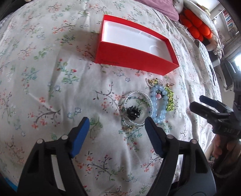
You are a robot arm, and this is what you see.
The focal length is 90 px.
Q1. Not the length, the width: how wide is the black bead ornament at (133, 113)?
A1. 0.9in.

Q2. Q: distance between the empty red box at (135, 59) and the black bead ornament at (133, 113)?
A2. 3.8in.

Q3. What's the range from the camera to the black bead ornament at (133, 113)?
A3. 6.1in.

